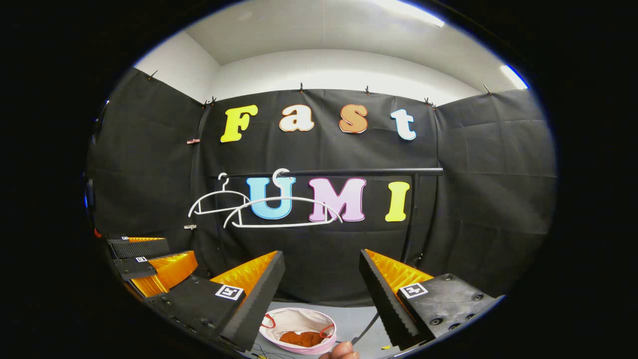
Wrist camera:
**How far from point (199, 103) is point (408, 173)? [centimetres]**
About 152.1 centimetres.

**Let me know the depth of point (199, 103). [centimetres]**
About 87.4 centimetres.

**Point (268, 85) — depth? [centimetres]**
About 111.1 centimetres.

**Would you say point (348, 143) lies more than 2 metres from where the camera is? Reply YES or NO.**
NO.

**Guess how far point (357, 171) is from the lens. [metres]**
About 0.355 metres.

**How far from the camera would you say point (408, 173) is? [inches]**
About 11.9 inches.

